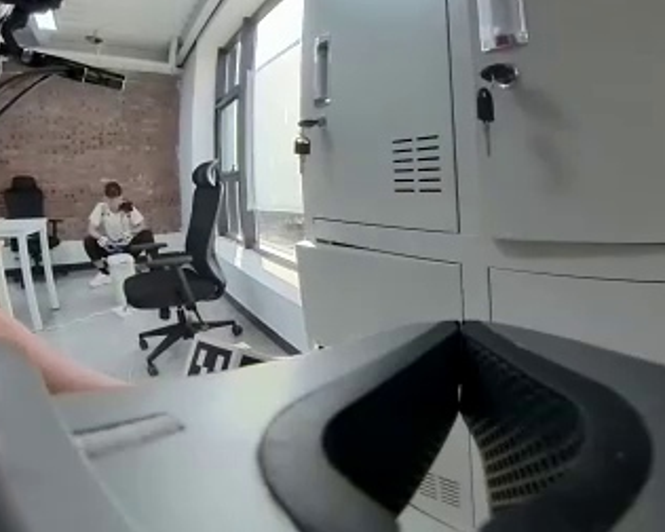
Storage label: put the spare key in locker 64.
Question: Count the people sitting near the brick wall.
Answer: There is one person sitting near the brick wall.

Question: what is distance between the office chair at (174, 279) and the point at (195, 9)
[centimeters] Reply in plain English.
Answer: They're about 312 centimeters apart.

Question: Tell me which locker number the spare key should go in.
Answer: The spare key should go in locker 64.

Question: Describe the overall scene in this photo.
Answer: The photo shows a bright indoor room with grey metal lockers on the right and windows beside them. A black office chair stands on the pale floor, and a person sits in the background near a brick wall. Dark gripper parts fill much of the foreground.

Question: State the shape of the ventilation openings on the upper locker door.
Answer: They are narrow horizontal slots.

